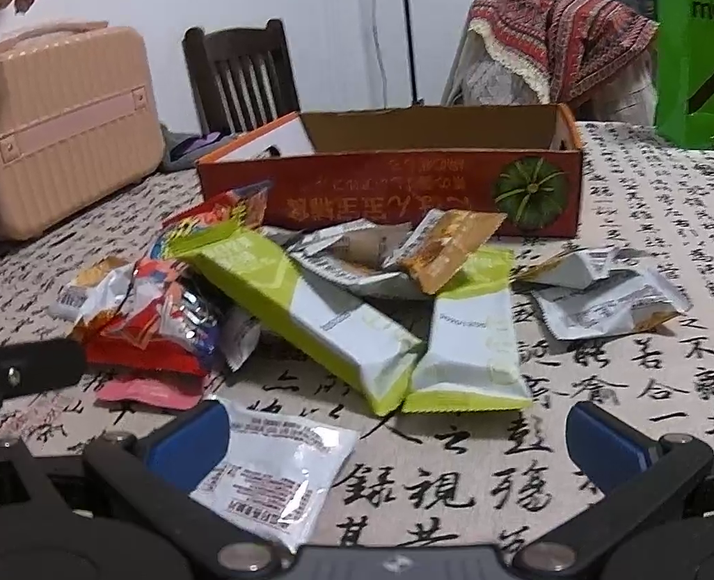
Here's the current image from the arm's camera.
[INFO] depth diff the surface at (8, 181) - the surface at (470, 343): 258 millimetres
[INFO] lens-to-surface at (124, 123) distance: 653 millimetres
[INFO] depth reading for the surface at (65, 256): 496 millimetres
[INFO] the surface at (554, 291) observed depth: 305 millimetres
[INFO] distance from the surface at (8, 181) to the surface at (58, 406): 379 millimetres
